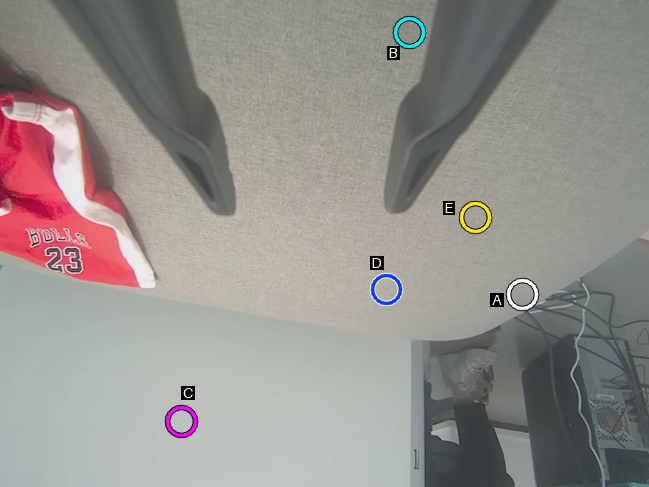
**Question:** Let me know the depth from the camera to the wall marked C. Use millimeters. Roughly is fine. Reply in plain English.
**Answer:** I'd estimate 739 mm.

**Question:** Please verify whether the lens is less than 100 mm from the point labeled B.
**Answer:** No

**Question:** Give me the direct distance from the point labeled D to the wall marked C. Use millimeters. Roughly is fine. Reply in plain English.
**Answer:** Looks like 565 mm.

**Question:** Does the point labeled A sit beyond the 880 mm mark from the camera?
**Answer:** No

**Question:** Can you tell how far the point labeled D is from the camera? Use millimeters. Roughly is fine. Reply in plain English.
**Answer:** About 417 mm.

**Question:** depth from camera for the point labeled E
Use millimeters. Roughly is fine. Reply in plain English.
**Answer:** I'd say 304 mm.

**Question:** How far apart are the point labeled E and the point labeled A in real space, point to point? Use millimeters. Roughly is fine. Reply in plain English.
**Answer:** It's about 170 mm.

